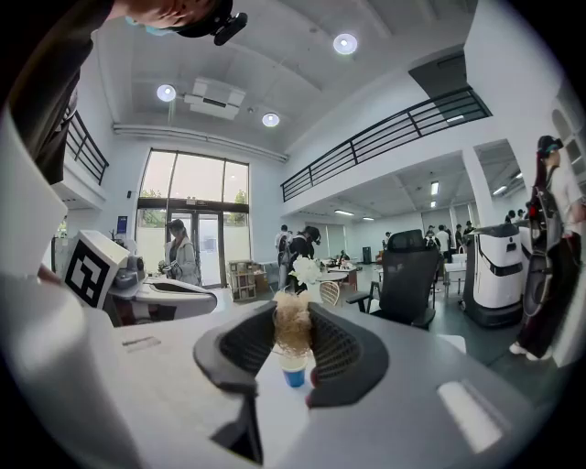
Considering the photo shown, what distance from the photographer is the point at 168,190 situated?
3096 mm

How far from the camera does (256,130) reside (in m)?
4.313

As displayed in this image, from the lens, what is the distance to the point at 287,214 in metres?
4.851

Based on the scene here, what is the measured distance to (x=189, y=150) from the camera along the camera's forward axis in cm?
341.7

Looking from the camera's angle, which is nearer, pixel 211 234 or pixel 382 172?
pixel 382 172

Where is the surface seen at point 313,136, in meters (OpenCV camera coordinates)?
(0.604, -3.178, 3.889)

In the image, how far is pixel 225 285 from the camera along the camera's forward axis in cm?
375.6

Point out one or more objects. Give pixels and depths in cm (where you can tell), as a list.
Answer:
- cup (294, 371)
- bristles (294, 321): 9.0 cm

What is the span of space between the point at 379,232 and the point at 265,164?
228.57 inches

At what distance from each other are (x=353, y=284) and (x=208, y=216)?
4.406 meters

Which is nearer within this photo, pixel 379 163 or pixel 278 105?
pixel 379 163

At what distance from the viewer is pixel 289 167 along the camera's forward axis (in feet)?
15.940

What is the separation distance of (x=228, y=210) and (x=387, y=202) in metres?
5.358

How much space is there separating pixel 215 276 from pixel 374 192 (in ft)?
17.086

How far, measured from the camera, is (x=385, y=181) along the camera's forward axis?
2.858 meters

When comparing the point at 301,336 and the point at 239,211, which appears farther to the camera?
the point at 239,211

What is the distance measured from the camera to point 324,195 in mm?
3443

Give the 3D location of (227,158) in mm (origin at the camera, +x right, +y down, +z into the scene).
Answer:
(-2352, -2639, 4197)
